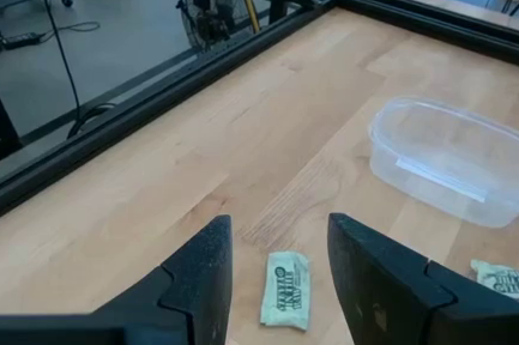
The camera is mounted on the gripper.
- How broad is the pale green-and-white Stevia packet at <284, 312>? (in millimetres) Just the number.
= 32
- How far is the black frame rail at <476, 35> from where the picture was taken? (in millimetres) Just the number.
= 557
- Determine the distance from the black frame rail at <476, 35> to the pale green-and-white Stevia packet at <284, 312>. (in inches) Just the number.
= 20.1
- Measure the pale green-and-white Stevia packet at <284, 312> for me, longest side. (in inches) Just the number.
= 2.1
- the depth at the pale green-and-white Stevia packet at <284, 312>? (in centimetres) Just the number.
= 26.6
